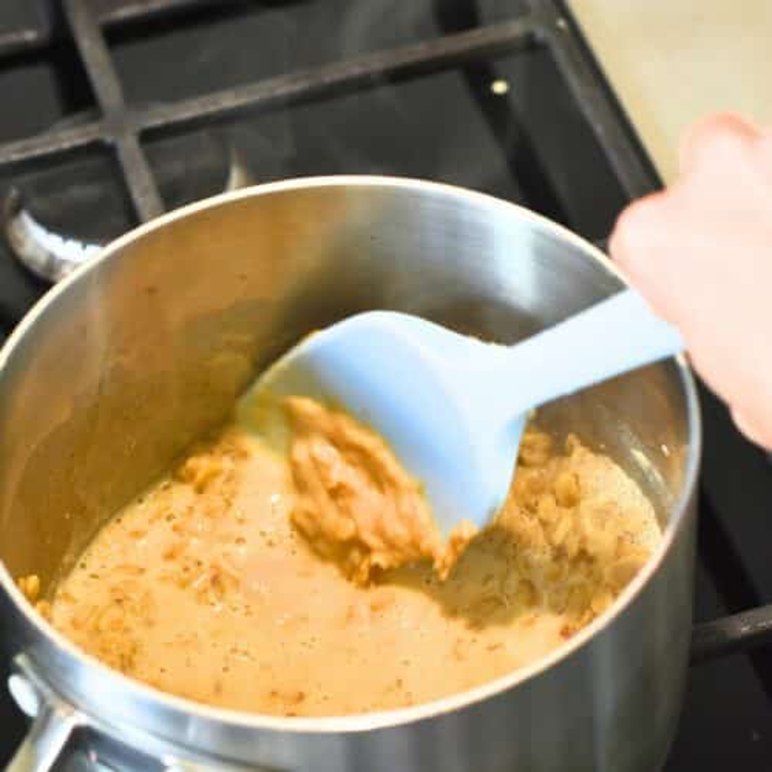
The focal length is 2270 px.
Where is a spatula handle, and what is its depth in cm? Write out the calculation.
Location: (592, 348)
Edges: (513, 377), (664, 321)
Apparent size = sqrt((664 - 513)^2 + (377 - 321)^2) = 161 px
Real size ≈ 3.9 cm
Distance = focal length * real size / apparent size = 2270 * 3.9 / 161 = 55.0 cm
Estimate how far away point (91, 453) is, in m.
0.63
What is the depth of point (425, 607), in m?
0.61
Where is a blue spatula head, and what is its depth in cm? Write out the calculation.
Location: (459, 389)
Edges: (264, 414), (681, 346)
Apparent size = sqrt((681 - 264)^2 + (414 - 346)^2) = 423 px
Real size ≈ 10.9 cm
Distance = focal length * real size / apparent size = 2270 * 10.9 / 423 = 58.5 cm
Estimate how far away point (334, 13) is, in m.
0.74
